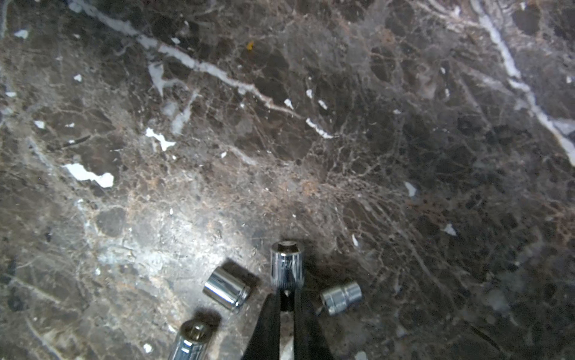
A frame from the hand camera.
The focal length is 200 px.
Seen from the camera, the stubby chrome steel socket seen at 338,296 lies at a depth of 10.4 cm.
